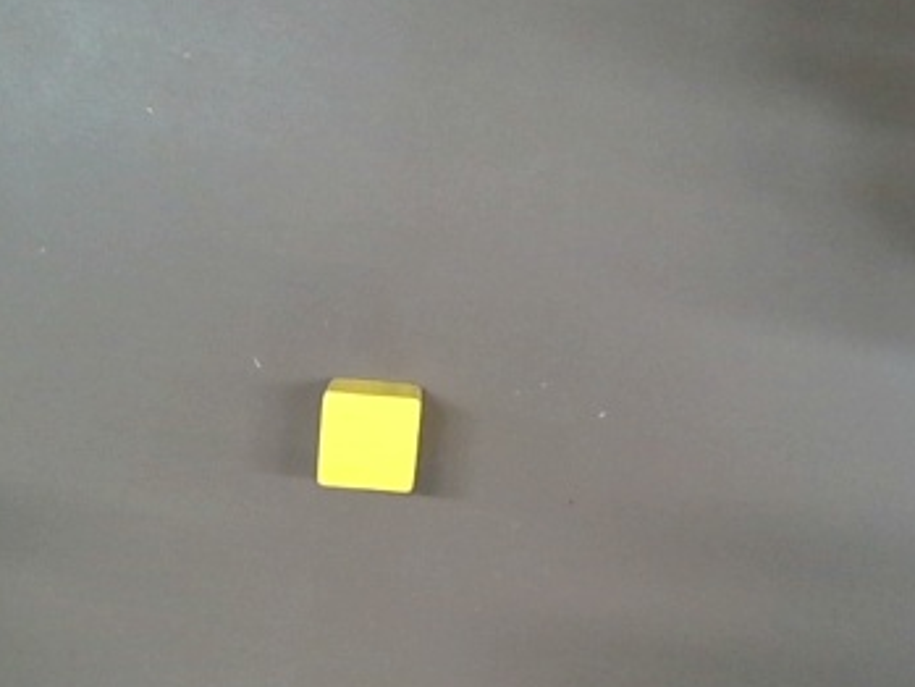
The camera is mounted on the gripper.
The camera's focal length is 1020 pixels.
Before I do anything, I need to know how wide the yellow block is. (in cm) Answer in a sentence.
I'd estimate 5.0 cm.
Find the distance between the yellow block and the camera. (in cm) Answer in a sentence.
The yellow block sits about 51.6 cm away.
